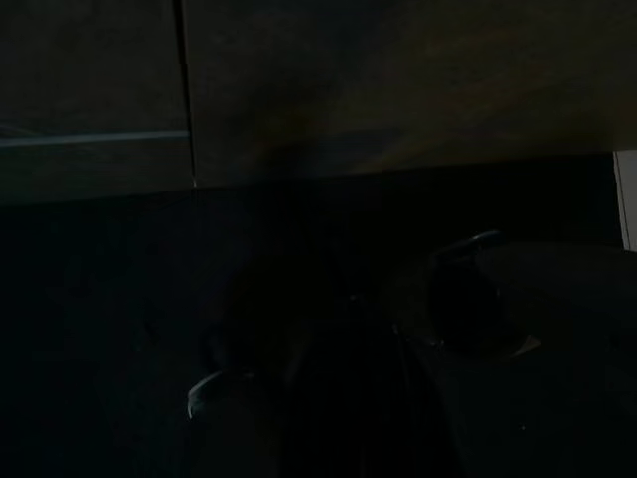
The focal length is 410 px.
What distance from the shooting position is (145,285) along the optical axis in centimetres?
60.1

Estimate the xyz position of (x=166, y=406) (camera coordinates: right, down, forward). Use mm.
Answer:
(-243, 252, 602)

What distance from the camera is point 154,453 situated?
593 mm

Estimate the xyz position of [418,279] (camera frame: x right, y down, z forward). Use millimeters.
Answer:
(82, 33, 351)

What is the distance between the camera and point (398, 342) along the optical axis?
86 mm

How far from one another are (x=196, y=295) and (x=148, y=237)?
0.375 feet

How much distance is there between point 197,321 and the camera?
0.622 metres

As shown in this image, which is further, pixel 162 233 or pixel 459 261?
pixel 162 233

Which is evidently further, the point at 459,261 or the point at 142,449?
the point at 142,449

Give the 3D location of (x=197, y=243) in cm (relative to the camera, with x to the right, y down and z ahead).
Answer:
(-20.0, 0.3, 62.2)

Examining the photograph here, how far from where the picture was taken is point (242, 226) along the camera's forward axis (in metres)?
0.640

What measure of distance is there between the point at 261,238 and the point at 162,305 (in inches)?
7.19

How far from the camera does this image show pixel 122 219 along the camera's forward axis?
1.939 feet

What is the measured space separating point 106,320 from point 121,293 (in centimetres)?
4.4

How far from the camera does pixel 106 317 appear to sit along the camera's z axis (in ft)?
1.918

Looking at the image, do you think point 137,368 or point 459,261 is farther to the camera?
point 137,368

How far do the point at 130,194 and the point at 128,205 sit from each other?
0.019m

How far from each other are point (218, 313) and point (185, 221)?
0.502 feet

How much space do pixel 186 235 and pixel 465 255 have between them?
1.477ft

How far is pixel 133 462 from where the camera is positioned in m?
0.585

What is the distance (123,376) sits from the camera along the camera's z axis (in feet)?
1.928
